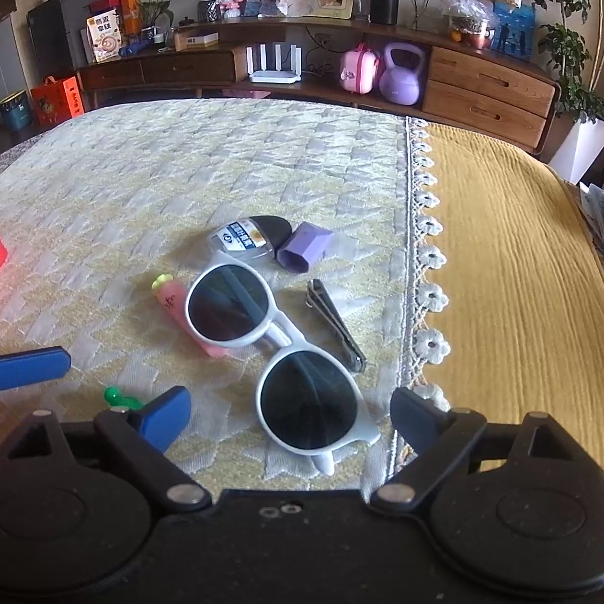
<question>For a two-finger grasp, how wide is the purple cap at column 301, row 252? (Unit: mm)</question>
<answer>roughly 22 mm</answer>
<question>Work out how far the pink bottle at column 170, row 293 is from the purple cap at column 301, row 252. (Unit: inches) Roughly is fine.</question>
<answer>roughly 3 in</answer>
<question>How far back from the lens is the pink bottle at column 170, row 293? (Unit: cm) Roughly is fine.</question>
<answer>Looks like 19 cm.</answer>
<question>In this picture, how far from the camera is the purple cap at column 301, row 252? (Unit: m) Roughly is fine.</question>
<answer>Its depth is about 0.20 m.</answer>
